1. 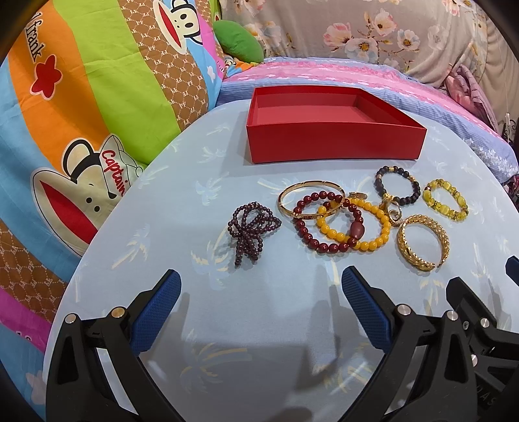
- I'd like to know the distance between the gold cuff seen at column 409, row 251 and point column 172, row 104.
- About 0.433 metres
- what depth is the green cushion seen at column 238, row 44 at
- About 0.710 metres
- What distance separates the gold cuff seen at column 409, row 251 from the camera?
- About 0.126 metres
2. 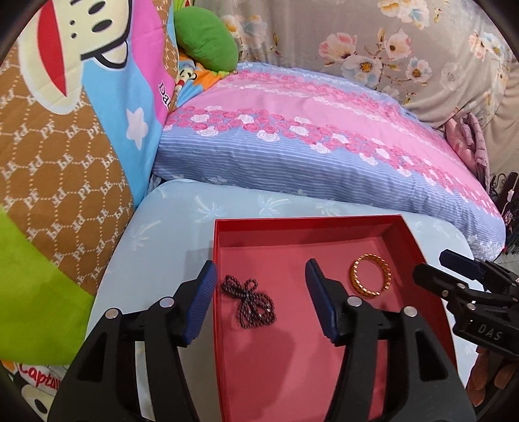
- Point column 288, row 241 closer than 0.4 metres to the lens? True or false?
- True
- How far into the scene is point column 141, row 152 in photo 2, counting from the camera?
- About 0.242 metres
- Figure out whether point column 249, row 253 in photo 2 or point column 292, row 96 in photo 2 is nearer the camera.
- Point column 249, row 253 in photo 2
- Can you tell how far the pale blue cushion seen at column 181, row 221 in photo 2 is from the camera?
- About 0.240 metres
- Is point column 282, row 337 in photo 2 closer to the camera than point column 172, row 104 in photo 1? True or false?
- True
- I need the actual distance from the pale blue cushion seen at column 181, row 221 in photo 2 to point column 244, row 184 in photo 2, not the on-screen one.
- About 0.134 metres
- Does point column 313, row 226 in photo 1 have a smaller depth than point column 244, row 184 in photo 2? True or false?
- True
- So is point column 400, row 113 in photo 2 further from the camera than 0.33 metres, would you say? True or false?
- True
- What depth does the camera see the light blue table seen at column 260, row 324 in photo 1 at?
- About 0.113 metres
